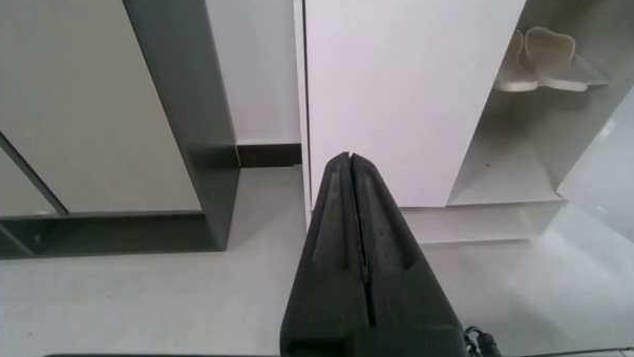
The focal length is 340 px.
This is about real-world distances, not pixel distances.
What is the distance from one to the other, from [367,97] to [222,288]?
20.54 inches

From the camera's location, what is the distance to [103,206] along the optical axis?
2.233 feet

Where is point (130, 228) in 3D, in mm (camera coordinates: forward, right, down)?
(781, -424, 114)

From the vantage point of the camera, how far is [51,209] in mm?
678

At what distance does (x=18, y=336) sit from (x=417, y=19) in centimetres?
93.0

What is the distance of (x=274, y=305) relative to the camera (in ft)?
2.40

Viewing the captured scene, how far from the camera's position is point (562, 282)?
2.506 feet

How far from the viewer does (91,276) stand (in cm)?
77.5

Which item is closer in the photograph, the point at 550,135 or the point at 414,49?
the point at 414,49

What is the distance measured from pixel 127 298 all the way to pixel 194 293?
14.3cm

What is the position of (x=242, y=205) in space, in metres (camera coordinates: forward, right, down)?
(0.910, -0.196, 0.072)

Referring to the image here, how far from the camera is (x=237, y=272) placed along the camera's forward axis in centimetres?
78.4

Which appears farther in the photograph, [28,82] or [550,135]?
[550,135]

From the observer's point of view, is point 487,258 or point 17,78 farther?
point 487,258

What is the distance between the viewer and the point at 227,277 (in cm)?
77.4

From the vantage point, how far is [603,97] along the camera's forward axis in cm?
61.5

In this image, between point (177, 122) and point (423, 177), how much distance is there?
0.45 m

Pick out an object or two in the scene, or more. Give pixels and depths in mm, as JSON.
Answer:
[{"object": "white slippers", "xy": [550, 59], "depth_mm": 627}]
